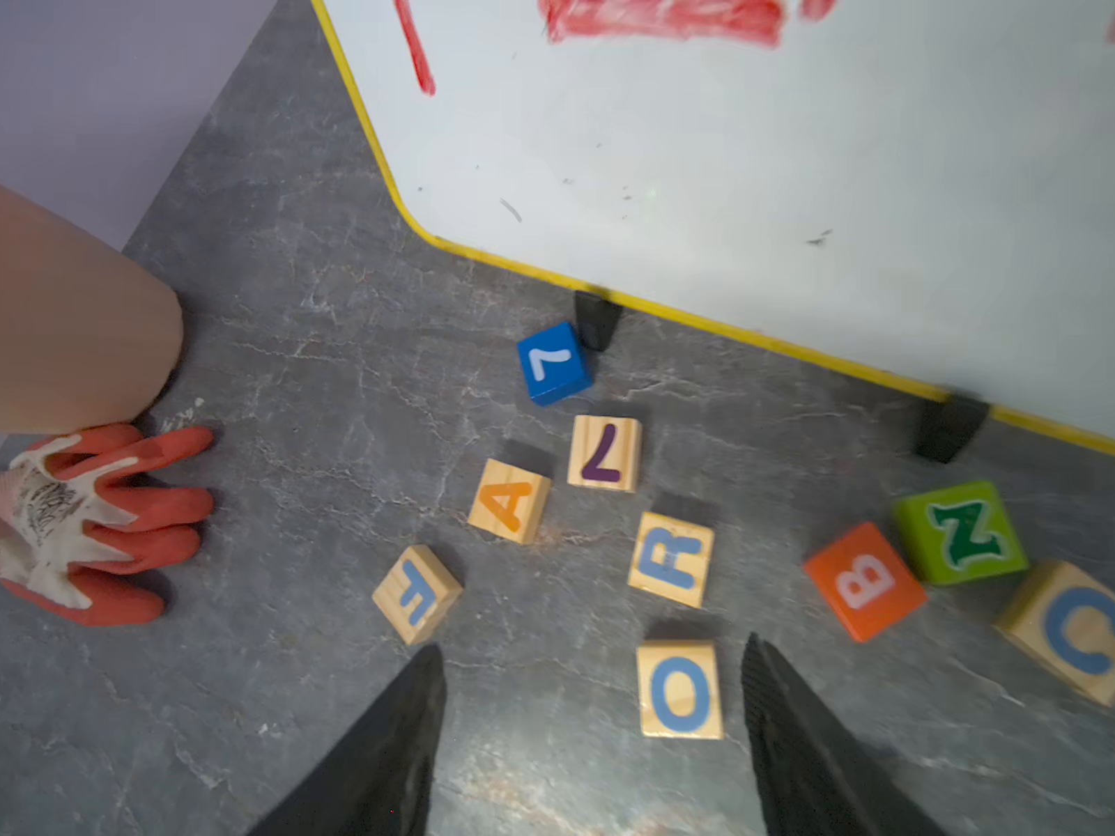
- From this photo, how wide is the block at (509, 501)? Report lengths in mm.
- 32 millimetres
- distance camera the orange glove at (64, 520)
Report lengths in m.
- 0.269 metres
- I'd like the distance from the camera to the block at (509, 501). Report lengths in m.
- 0.214 metres
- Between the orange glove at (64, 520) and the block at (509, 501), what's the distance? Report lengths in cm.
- 27.2 centimetres
